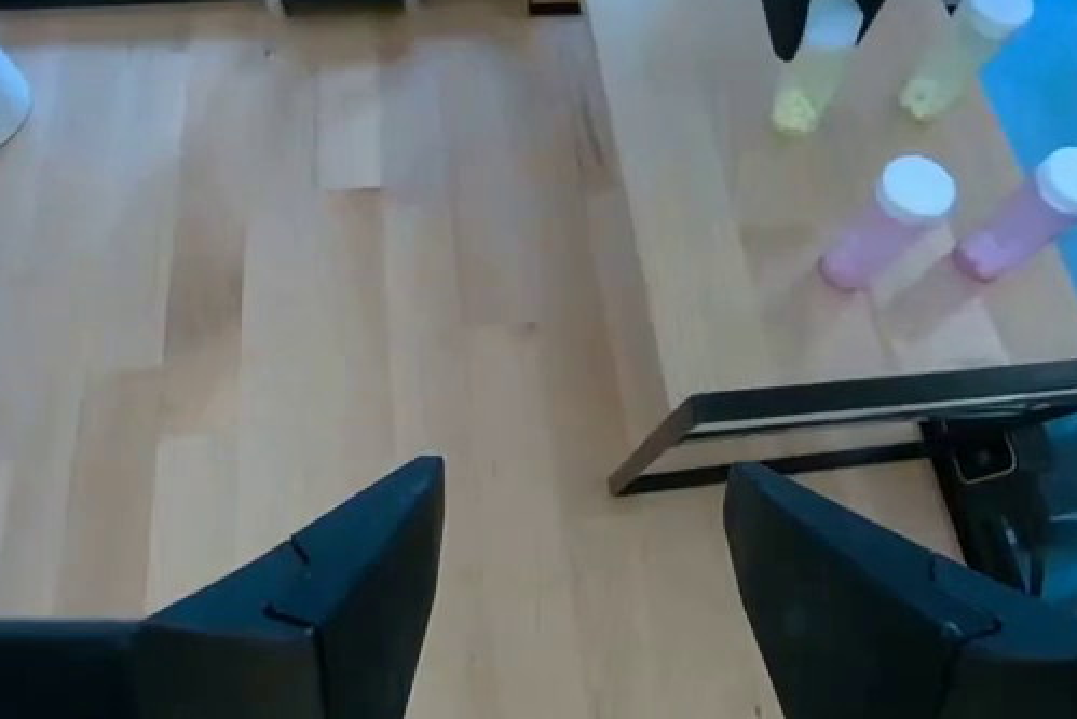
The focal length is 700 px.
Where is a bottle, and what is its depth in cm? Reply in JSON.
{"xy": [1067, 191], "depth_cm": 25.9}
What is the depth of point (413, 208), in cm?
48.8
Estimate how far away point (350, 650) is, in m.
0.066
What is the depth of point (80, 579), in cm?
38.7
